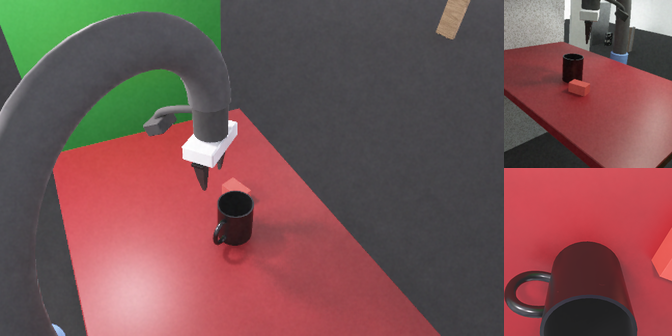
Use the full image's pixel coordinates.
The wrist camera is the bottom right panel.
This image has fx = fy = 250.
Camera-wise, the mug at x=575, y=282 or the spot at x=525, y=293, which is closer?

the mug at x=575, y=282

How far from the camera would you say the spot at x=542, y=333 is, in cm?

19.2 cm

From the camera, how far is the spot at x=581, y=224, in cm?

24.9 cm

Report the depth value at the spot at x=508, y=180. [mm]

228 mm

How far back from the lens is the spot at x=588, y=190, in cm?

23.4 cm

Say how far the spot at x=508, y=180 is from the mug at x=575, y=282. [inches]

4.5 in

